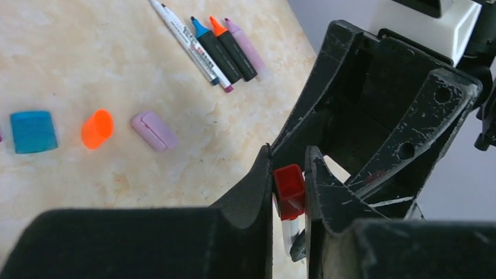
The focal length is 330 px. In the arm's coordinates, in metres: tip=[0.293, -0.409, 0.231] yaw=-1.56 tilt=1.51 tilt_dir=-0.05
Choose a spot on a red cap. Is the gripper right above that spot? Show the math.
Red cap: at (288, 177)
Where the gripper would land: (114, 239)
Offset right in the picture ~ -0.010 m (measured in the arm's xy plane; from this camera angle, the point appears right of the landing spot)
Offset up in the picture ~ -0.018 m (measured in the arm's xy plane; from this camera angle, the point appears above the landing spot)
Picture right, in the arm's axes = (cos(yaw), sin(yaw)) = (cos(-1.56), sin(-1.56)) = (0.011, -1.000)
Picture up, in the arm's axes = (-sin(yaw), cos(yaw)) = (1.000, 0.011)
Move = offset right * picture right + offset up * picture up = -0.010 * (0.011, -1.000) + (-0.018) * (1.000, 0.011) = (-0.018, 0.010) m
Goal = tip + move = (0.293, -0.409) + (-0.018, 0.010) = (0.275, -0.399) m
Distance to move = sqrt((-0.018)**2 + 0.010**2) = 0.021 m
Lined up (within 0.02 m)? 0.021 >= 0.02, so no
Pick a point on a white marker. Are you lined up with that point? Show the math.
White marker: at (203, 61)
Where the gripper would land: (114, 239)
Offset right in the picture ~ 0.035 m
Offset up in the picture ~ 0.215 m
Picture right, in the arm's axes = (cos(yaw), sin(yaw)) = (cos(-1.56), sin(-1.56)) = (0.011, -1.000)
Picture up, in the arm's axes = (-sin(yaw), cos(yaw)) = (1.000, 0.011)
Move = offset right * picture right + offset up * picture up = 0.035 * (0.011, -1.000) + 0.215 * (1.000, 0.011) = (0.215, -0.033) m
Goal = tip + move = (0.293, -0.409) + (0.215, -0.033) = (0.508, -0.442) m
Distance to move = sqrt(0.215**2 + (-0.033)**2) = 0.218 m
Lined up (within 0.02 m)? 0.218 >= 0.02, so no
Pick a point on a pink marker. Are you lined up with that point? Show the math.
Pink marker: at (239, 35)
Where the gripper would land: (114, 239)
Offset right in the picture ~ 0.075 m
Offset up in the picture ~ 0.287 m
Picture right, in the arm's axes = (cos(yaw), sin(yaw)) = (cos(-1.56), sin(-1.56)) = (0.011, -1.000)
Picture up, in the arm's axes = (-sin(yaw), cos(yaw)) = (1.000, 0.011)
Move = offset right * picture right + offset up * picture up = 0.075 * (0.011, -1.000) + 0.287 * (1.000, 0.011) = (0.288, -0.072) m
Goal = tip + move = (0.293, -0.409) + (0.288, -0.072) = (0.581, -0.481) m
Distance to move = sqrt(0.288**2 + (-0.072)**2) = 0.297 m
Lined up (within 0.02 m)? 0.297 >= 0.02, so no
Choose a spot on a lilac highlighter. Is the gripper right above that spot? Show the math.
Lilac highlighter: at (147, 124)
Where the gripper would land: (114, 239)
Offset right in the picture ~ -0.008 m (measured in the arm's xy plane; from this camera angle, the point appears right of the landing spot)
Offset up in the picture ~ 0.101 m
Picture right, in the arm's axes = (cos(yaw), sin(yaw)) = (cos(-1.56), sin(-1.56)) = (0.011, -1.000)
Picture up, in the arm's axes = (-sin(yaw), cos(yaw)) = (1.000, 0.011)
Move = offset right * picture right + offset up * picture up = -0.008 * (0.011, -1.000) + 0.101 * (1.000, 0.011) = (0.101, 0.009) m
Goal = tip + move = (0.293, -0.409) + (0.101, 0.009) = (0.394, -0.400) m
Distance to move = sqrt(0.101**2 + 0.009**2) = 0.101 m
Lined up (within 0.02 m)? 0.101 >= 0.02, so no
